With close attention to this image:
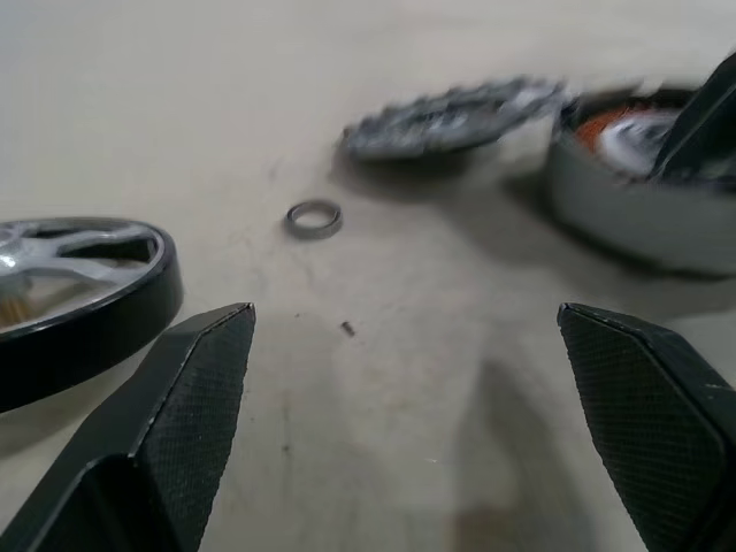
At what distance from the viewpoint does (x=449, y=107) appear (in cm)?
20.1

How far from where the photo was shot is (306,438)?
0.107 m

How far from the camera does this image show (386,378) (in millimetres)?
119

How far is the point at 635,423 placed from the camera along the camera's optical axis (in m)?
0.074

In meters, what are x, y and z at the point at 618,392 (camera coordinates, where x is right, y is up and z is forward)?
(0.044, -0.020, 0.079)

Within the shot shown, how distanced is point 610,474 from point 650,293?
8.2 centimetres

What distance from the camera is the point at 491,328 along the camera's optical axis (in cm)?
13.1

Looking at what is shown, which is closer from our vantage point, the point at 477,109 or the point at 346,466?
the point at 346,466

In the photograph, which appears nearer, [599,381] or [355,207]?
[599,381]

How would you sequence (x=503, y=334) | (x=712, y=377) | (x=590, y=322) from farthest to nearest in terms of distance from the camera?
(x=503, y=334) → (x=590, y=322) → (x=712, y=377)

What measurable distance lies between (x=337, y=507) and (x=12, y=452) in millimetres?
75

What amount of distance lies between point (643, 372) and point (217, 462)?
0.237ft

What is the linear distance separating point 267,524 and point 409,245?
97 millimetres

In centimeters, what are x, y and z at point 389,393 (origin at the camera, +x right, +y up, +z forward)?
(0.6, -3.0, 11.6)

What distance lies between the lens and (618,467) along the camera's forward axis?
0.258 feet

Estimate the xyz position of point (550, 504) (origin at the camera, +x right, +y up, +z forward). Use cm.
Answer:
(3.8, -4.8, 9.4)

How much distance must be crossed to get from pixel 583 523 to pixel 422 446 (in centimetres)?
3.6

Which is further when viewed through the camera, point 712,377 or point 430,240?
point 430,240

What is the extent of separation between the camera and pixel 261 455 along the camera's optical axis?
103 millimetres

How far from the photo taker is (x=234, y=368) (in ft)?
0.289

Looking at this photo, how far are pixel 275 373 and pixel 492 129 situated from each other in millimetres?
129

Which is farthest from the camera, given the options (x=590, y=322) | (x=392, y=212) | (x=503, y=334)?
(x=392, y=212)

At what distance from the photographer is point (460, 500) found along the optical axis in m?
0.095
